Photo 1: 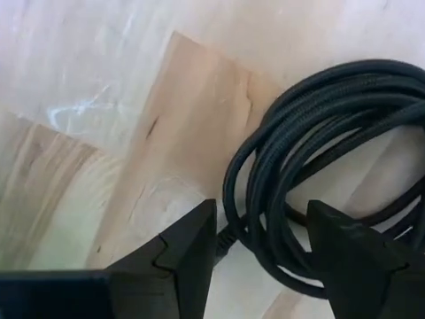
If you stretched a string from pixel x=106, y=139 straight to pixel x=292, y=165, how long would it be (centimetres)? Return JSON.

{"answer_cm": 7.3}

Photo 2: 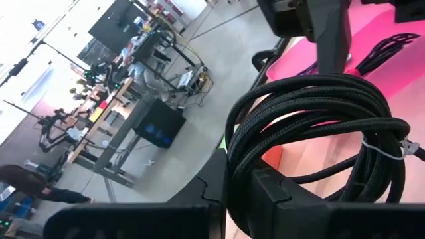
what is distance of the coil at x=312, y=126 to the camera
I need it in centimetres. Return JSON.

{"answer_cm": 9.1}

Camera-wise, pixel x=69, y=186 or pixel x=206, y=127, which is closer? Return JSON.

{"answer": "pixel x=206, y=127"}

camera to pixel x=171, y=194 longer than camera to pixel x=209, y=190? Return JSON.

{"answer": true}

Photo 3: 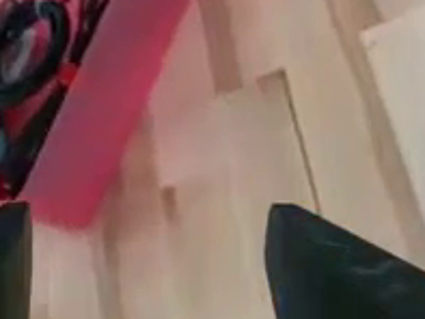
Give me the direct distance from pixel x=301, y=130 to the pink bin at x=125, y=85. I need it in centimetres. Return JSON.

{"answer_cm": 11.7}

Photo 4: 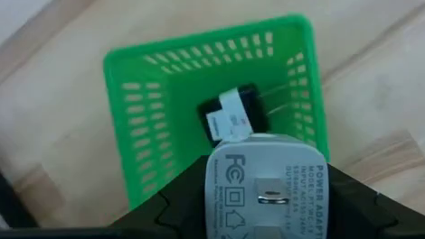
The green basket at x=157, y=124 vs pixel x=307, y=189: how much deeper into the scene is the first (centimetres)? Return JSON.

{"answer_cm": 13.2}

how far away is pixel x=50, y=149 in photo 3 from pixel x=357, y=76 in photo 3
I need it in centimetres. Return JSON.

{"answer_cm": 17.5}

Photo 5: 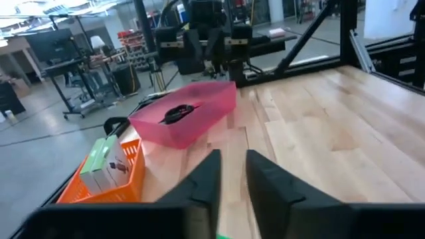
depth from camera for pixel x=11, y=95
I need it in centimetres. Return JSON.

{"answer_cm": 374.1}

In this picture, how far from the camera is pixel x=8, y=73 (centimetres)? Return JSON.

{"answer_cm": 375.0}

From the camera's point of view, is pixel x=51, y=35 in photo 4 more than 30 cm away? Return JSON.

{"answer": false}

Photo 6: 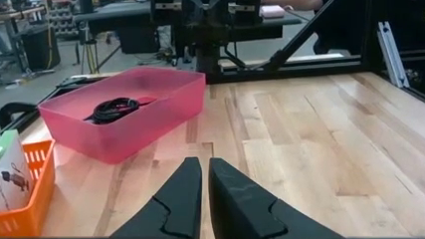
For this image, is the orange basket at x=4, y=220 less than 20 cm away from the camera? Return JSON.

{"answer": false}

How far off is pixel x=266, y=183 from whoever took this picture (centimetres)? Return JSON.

{"answer_cm": 40.4}

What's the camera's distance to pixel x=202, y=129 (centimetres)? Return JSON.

{"answer_cm": 52.7}

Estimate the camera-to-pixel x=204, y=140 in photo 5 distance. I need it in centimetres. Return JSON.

{"answer_cm": 44.6}

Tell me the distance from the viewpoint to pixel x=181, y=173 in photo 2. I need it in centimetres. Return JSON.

{"answer_cm": 216.1}

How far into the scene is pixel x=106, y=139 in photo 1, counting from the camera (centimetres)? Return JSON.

{"answer_cm": 11.7}

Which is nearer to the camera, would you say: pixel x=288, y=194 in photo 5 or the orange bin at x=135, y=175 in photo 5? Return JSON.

{"answer": "pixel x=288, y=194 in photo 5"}

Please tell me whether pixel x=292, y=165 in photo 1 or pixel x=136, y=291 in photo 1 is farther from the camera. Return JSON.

{"answer": "pixel x=292, y=165 in photo 1"}

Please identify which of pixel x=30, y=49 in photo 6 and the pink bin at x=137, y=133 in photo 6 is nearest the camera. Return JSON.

{"answer": "pink bin at x=137, y=133 in photo 6"}

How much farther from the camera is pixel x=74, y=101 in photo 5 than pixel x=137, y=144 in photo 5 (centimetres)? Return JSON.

{"answer_cm": 322.2}

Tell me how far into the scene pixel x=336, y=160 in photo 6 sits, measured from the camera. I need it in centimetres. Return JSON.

{"answer_cm": 44.2}

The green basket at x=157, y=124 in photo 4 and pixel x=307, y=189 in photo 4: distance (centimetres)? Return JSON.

{"answer_cm": 14.8}

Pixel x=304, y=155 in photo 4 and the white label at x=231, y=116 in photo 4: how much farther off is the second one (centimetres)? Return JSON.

{"answer_cm": 10.9}

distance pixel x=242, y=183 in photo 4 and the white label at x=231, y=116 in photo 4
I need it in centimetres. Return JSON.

{"answer_cm": 10.8}

